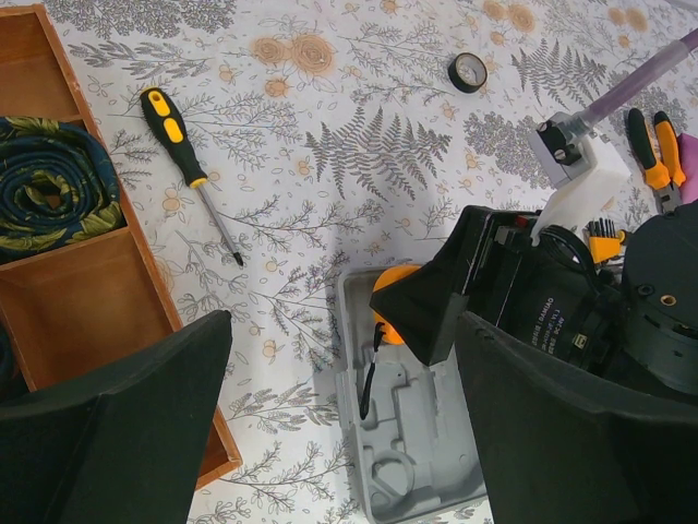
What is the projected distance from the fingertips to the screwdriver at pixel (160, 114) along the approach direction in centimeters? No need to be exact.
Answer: 22 centimetres
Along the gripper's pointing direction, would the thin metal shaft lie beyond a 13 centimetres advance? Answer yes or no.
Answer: Yes
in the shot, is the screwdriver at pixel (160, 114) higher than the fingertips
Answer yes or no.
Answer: Yes
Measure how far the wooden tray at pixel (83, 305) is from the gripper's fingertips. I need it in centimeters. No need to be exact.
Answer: 24 centimetres
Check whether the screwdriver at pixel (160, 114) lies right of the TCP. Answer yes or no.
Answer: No
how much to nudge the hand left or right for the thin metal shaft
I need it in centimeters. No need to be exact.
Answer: 12 centimetres left
